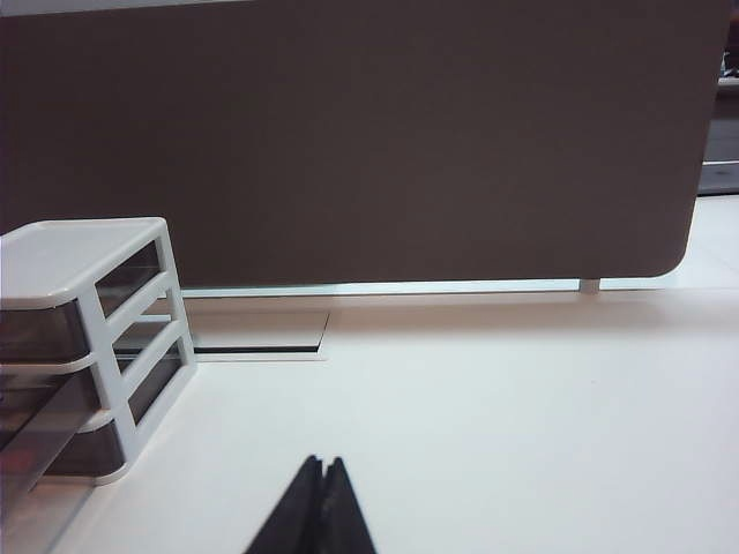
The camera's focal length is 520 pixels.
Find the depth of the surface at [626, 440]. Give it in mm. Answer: 409 mm
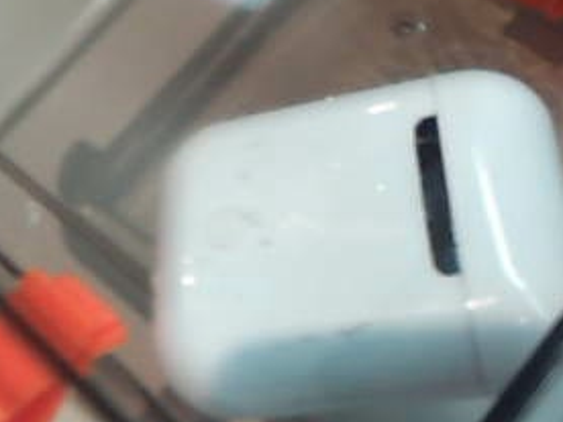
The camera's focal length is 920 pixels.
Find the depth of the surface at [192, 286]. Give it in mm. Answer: 119 mm
